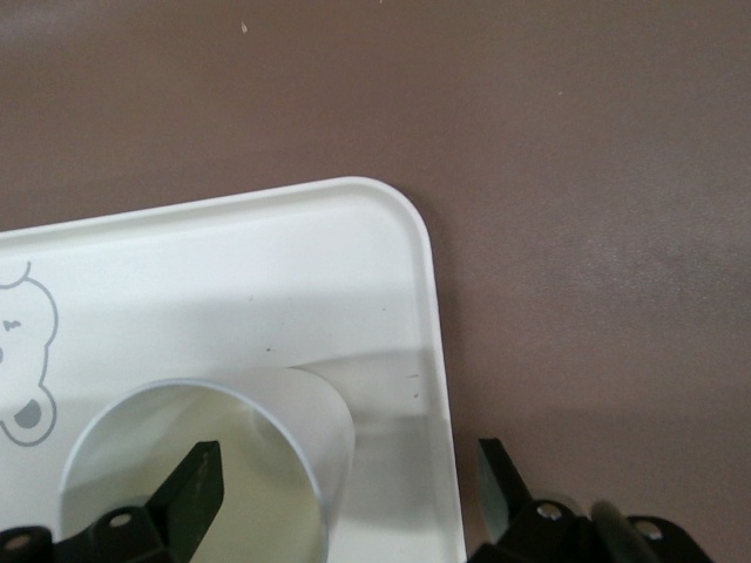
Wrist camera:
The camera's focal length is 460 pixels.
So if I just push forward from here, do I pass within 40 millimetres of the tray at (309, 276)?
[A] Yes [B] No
[B]
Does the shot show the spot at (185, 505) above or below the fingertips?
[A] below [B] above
[A]
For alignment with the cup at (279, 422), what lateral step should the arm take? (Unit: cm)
left by 1.8 centimetres
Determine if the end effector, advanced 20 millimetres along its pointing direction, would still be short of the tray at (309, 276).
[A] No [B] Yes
[B]
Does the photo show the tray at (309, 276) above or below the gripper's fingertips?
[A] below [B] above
[B]
